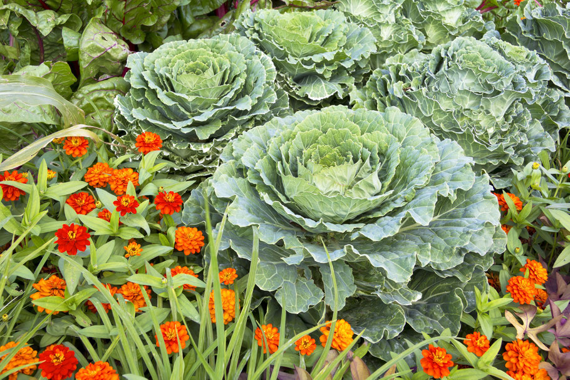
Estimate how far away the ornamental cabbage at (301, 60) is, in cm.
157.8
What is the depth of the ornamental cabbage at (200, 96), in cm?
145.6
